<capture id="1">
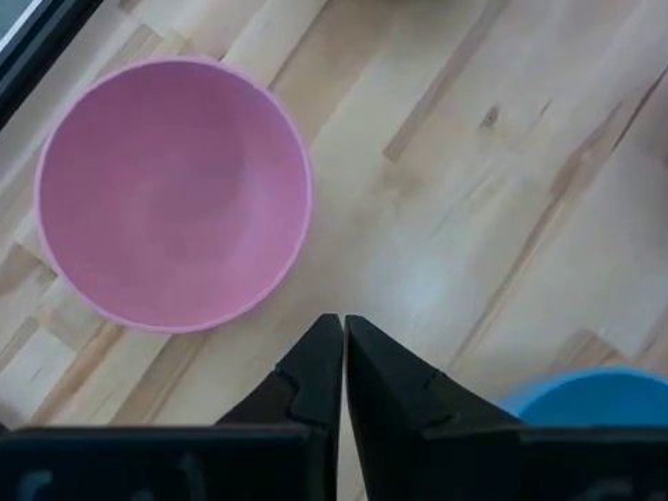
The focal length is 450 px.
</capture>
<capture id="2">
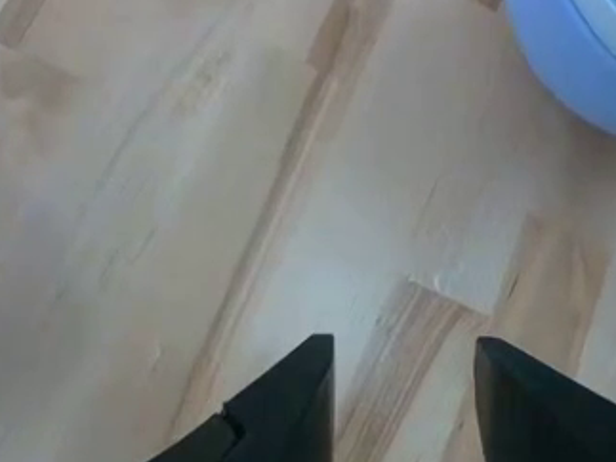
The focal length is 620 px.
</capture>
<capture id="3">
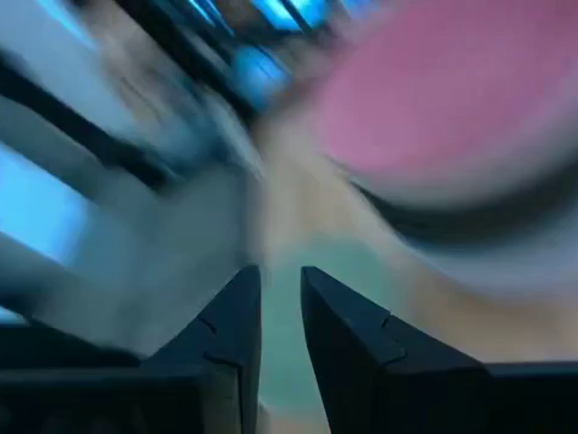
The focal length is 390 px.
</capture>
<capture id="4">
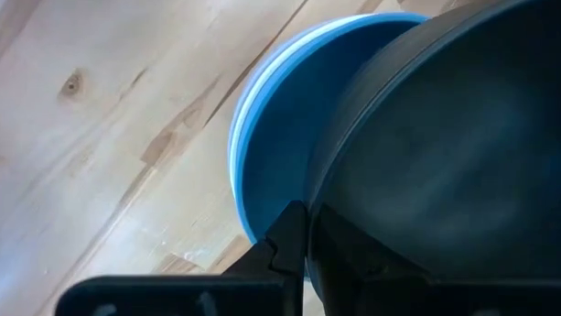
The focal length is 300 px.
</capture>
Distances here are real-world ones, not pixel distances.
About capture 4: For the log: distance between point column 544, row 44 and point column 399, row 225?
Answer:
~90 mm
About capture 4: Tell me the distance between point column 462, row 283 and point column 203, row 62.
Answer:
About 212 mm, straight-line.
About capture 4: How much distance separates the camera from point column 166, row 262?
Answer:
Roughly 270 mm from the viewpoint.
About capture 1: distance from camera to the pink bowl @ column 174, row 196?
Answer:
Somewhere near 295 mm.
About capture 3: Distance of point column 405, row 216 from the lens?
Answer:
Estimated at 224 mm.
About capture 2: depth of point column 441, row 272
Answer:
Roughly 245 mm from the viewpoint.
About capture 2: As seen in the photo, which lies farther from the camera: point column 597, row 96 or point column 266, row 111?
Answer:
Point column 266, row 111 is the more distant one.
